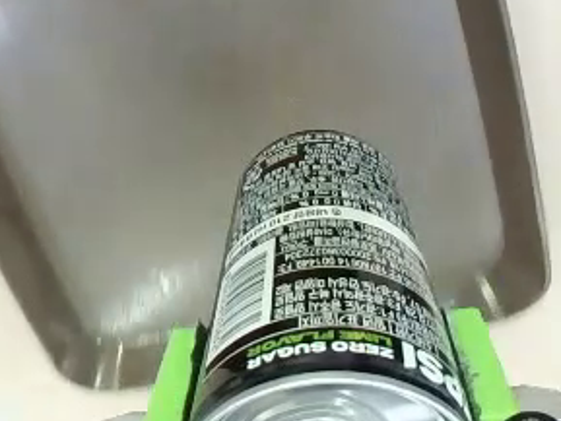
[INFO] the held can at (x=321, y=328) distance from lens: 13cm.
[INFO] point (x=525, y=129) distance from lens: 34cm.
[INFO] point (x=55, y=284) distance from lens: 40cm.
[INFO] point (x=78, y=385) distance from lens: 41cm.
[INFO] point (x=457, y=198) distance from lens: 36cm.
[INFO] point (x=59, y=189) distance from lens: 37cm.
